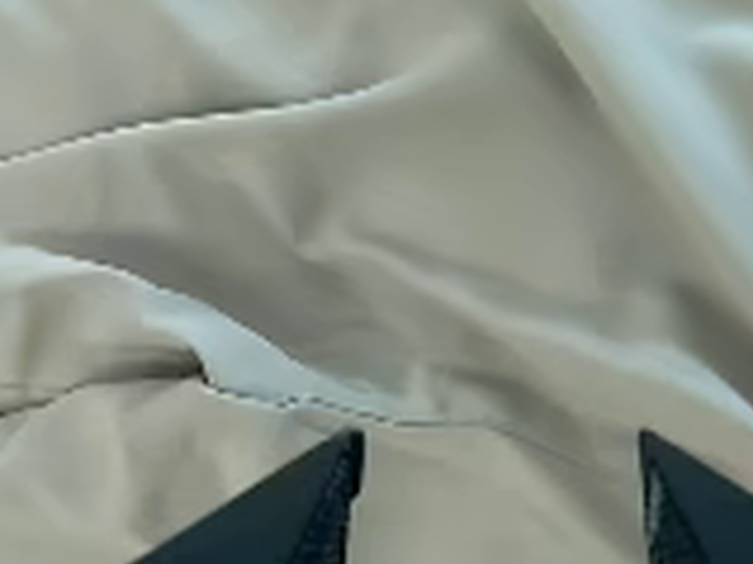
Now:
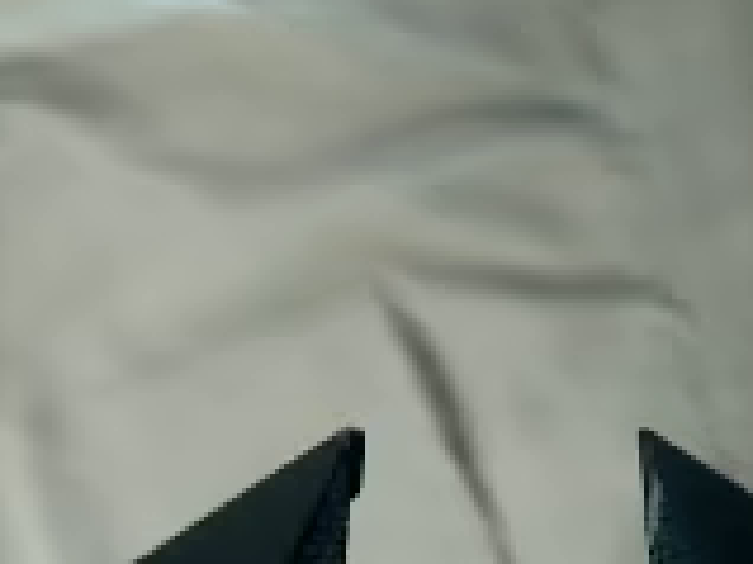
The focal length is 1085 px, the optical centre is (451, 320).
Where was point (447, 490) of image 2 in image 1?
out of view
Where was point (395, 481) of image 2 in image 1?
out of view
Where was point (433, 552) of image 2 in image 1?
out of view
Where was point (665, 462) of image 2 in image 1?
on the gripper
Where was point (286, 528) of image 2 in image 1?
on the gripper
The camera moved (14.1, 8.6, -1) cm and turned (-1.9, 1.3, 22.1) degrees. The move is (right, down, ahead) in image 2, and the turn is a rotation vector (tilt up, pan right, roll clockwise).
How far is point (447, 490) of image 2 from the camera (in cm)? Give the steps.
In image 1: out of view, so can't triangulate
Depth ≈ 34.5 cm
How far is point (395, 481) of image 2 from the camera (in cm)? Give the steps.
In image 1: out of view, so can't triangulate
Depth ≈ 35.0 cm
